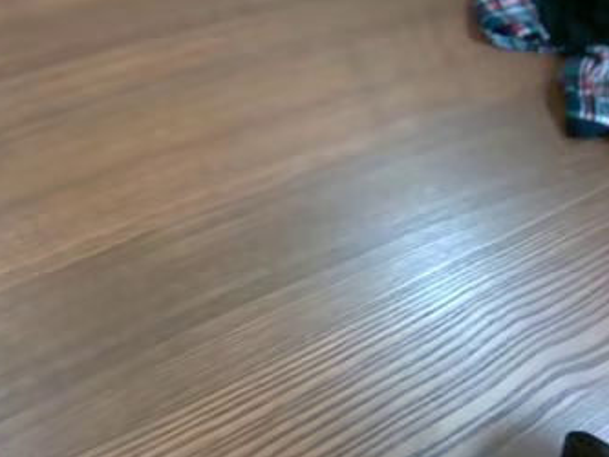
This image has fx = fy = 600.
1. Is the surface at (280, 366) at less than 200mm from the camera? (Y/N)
N
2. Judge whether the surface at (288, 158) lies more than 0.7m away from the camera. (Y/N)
N
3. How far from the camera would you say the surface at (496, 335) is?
49.1cm
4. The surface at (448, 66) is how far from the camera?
58.0cm
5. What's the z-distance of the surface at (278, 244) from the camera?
45.8cm
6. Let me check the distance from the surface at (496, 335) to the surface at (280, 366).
18.7cm
